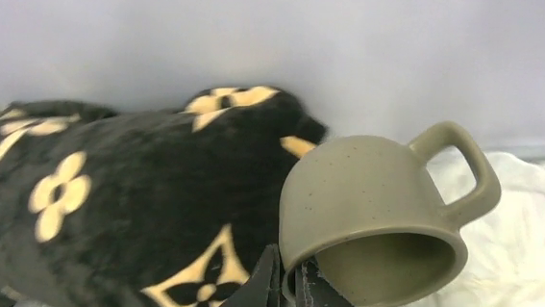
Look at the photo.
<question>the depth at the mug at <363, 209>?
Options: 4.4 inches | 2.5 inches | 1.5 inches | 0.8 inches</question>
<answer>4.4 inches</answer>
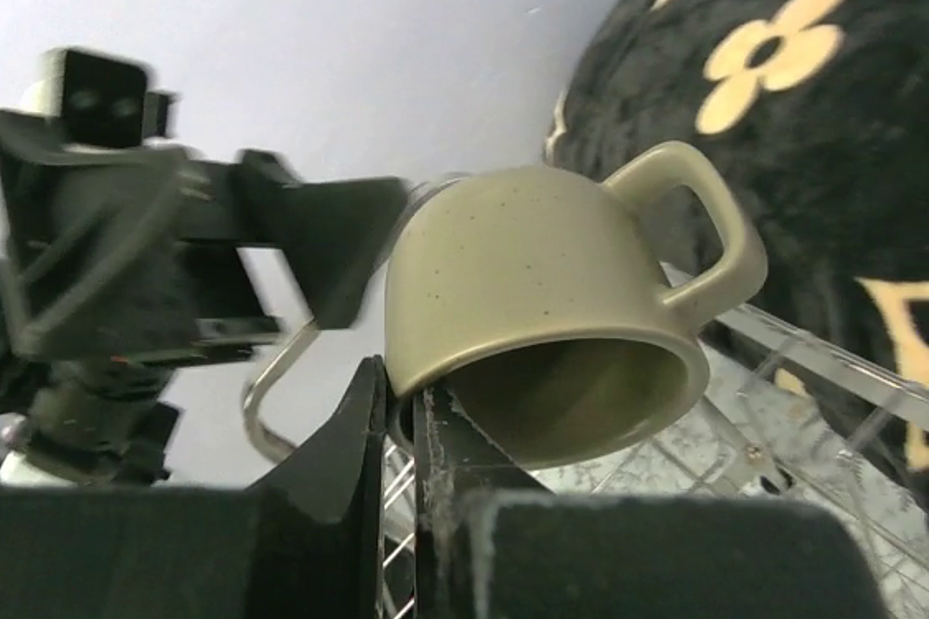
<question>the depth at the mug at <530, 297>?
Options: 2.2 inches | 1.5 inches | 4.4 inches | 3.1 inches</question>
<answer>4.4 inches</answer>
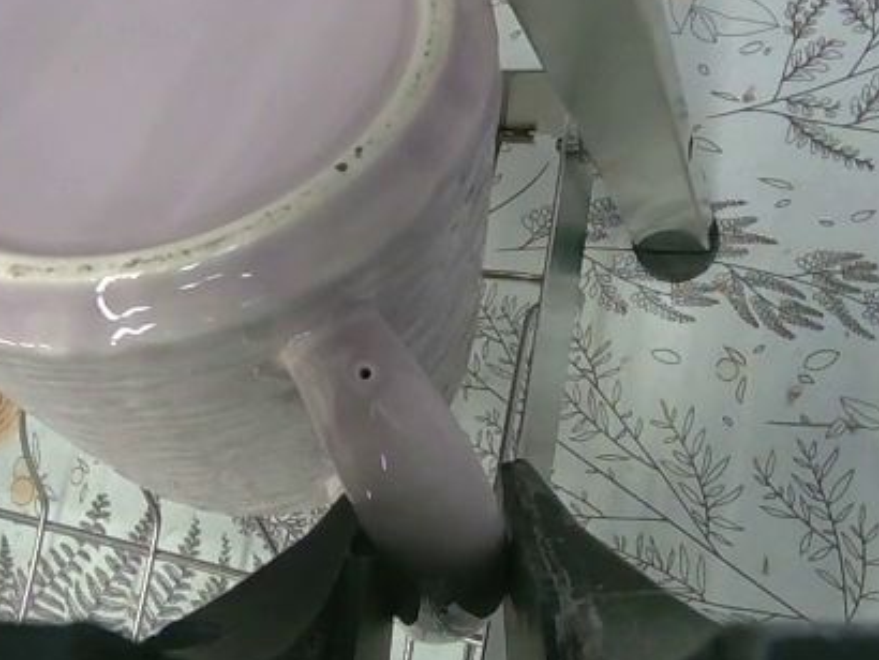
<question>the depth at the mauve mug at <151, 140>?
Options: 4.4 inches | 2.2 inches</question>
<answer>4.4 inches</answer>
